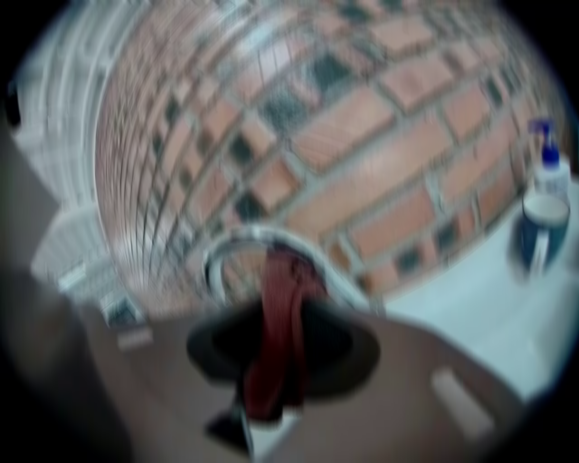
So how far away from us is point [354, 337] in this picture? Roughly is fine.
5 centimetres.
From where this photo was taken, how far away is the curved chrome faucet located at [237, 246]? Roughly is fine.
10 centimetres.
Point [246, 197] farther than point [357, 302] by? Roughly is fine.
6 centimetres.
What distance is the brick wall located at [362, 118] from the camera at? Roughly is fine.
11 centimetres.
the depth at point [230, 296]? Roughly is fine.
14 centimetres.
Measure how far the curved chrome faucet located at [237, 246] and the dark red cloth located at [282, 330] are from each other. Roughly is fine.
7 centimetres.
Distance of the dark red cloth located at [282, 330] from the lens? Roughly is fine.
8 centimetres.
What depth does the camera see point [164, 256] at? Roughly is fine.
33 centimetres.
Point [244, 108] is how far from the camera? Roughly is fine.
13 centimetres.
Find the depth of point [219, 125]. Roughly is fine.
15 centimetres.
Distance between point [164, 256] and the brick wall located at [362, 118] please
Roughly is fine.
55 centimetres.
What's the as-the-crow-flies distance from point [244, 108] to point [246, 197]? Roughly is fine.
12 centimetres.
